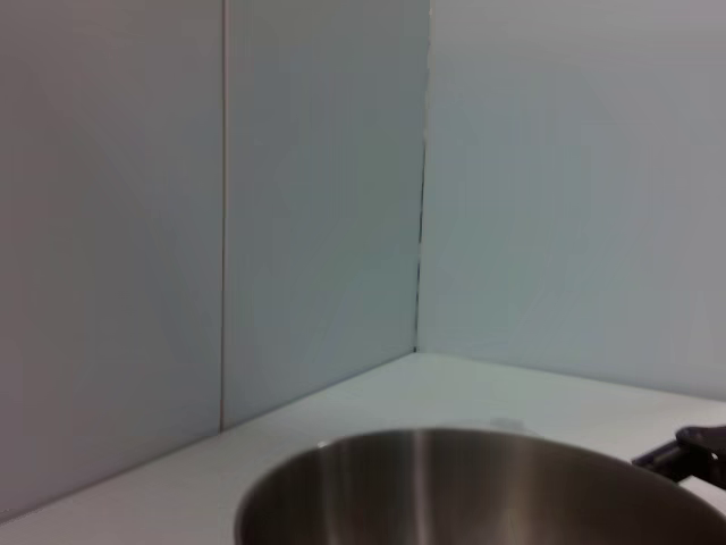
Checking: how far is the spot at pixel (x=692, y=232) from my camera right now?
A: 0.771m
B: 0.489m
A: 0.771m

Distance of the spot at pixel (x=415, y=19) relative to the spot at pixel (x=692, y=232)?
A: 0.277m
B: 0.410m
B: 0.410m

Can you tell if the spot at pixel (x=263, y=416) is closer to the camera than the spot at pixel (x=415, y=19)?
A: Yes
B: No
A: Yes

